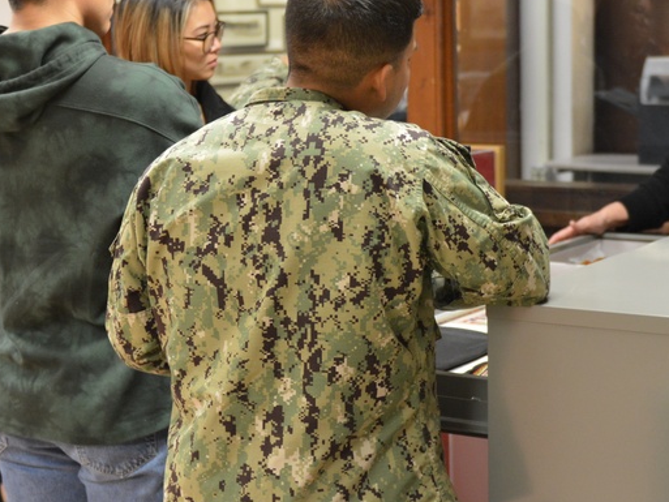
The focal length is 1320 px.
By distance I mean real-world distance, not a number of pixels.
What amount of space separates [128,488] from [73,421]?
0.15 m

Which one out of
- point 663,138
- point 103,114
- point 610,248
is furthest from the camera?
point 663,138

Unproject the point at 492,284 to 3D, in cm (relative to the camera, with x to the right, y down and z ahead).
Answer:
(20, 4, 164)

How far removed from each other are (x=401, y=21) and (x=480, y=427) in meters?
0.61

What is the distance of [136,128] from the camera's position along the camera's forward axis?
2.04 meters

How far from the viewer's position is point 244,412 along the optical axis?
1700 millimetres

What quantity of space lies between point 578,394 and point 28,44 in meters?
0.98

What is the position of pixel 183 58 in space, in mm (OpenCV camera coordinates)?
(-342, -438, 3009)

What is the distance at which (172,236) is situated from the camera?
1.71m

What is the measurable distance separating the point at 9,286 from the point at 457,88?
2.46 m

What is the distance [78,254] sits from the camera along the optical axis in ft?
6.78

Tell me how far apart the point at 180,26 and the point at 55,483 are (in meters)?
1.15

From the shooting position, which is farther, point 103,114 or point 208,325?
point 103,114

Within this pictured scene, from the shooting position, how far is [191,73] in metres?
3.03

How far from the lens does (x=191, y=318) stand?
173 cm

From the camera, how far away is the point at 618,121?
4150 mm

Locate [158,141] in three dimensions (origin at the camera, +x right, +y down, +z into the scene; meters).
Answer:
(-0.27, -0.17, 2.05)

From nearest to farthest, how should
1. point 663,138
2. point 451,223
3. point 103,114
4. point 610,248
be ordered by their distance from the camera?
point 451,223, point 103,114, point 610,248, point 663,138

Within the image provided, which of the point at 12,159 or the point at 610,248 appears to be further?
the point at 610,248

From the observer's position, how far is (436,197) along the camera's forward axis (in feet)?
5.31

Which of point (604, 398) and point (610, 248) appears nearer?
point (604, 398)

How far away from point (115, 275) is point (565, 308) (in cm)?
61

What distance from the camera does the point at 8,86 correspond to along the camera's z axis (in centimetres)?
203
